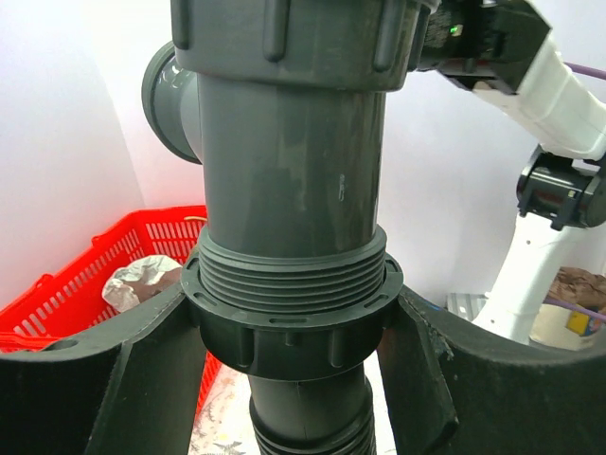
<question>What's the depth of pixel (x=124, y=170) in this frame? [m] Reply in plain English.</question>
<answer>Pixel (x=124, y=170) sits 0.896m from the camera.</answer>
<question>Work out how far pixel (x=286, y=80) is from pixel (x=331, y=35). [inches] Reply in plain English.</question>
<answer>distance from pixel (x=286, y=80) to pixel (x=331, y=35) is roughly 0.5in</answer>
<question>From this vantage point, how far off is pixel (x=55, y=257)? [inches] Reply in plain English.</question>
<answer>From the lens, pixel (x=55, y=257) is about 28.8in away.</answer>
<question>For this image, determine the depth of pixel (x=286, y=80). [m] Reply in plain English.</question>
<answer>Pixel (x=286, y=80) appears at a camera distance of 0.075m.</answer>
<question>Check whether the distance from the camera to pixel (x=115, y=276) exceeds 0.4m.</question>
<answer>yes</answer>
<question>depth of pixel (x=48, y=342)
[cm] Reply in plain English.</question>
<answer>From where the picture was taken, pixel (x=48, y=342) is about 52.2cm away.</answer>
